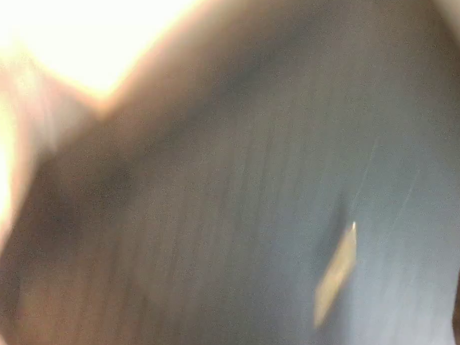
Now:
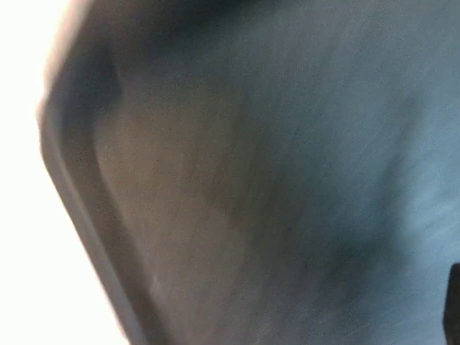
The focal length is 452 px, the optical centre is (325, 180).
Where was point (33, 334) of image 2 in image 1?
out of view
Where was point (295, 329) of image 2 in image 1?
out of view
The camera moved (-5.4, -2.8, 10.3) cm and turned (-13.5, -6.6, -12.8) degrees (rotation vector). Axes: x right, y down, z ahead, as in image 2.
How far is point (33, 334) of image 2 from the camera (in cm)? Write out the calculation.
Same point in image 1: out of view, so can't triangulate
Depth by eye ≈ 17.3 cm
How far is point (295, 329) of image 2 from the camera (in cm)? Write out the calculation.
Same point in image 1: out of view, so can't triangulate
Depth by eye ≈ 17.4 cm
